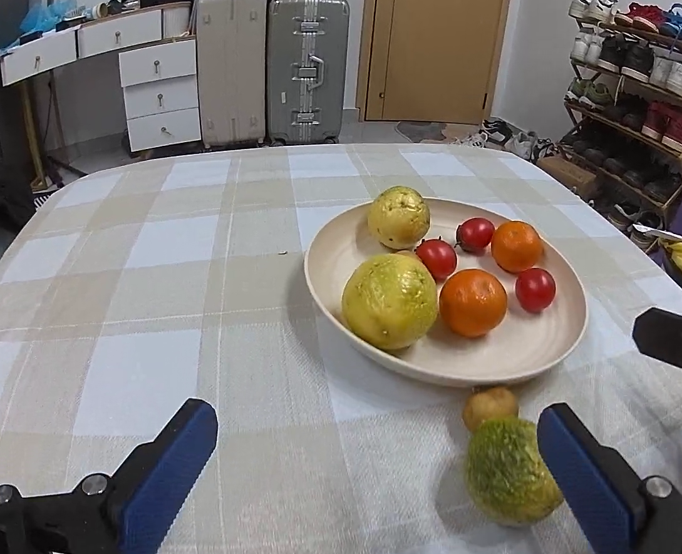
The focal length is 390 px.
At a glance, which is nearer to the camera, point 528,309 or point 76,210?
point 528,309

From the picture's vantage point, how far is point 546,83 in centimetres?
183.2

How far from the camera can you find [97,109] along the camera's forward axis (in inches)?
65.71

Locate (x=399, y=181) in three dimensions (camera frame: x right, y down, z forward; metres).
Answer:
(0.065, -0.108, 0.424)

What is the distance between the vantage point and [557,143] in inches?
61.40

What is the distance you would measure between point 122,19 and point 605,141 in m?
2.177

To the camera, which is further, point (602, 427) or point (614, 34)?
point (614, 34)

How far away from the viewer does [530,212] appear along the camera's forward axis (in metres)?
0.387

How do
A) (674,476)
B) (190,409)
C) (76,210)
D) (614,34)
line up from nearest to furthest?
(190,409)
(674,476)
(76,210)
(614,34)

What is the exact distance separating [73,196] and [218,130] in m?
1.347

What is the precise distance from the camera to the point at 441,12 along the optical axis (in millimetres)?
1865

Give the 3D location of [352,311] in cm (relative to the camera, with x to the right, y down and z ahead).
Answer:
(0.6, 1.8, 19.9)

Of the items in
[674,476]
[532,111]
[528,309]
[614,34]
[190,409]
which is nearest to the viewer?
[190,409]

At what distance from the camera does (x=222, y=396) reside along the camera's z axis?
196 millimetres

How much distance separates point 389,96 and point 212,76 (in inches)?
44.93

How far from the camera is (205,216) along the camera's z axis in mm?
348

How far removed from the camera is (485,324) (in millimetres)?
213

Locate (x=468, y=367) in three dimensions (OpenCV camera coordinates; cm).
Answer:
(7.3, 5.2, 21.1)

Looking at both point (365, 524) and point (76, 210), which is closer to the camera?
point (365, 524)

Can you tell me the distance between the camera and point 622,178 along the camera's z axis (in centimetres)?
123.1

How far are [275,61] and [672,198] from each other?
5.615 ft

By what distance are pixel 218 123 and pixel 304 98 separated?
398 millimetres

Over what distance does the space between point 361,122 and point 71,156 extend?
177.1 centimetres
